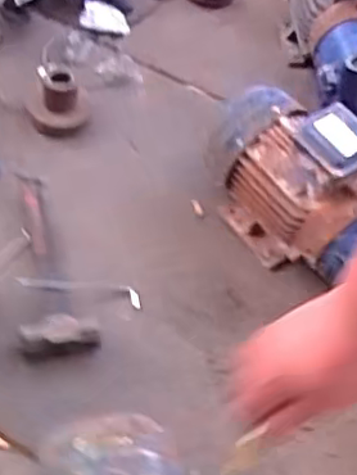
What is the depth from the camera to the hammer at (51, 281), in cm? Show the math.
Edges: (37, 177), (36, 360)
Real size across the line of sight ≈ 28.8 cm
Size in the image = √((37 - 36)² + (360 - 177)²) = 183 px
Focal length ≈ 740 px
Depth = focal length · real size / size in the image = 740 · 28.8 / 183 = 116.5 cm
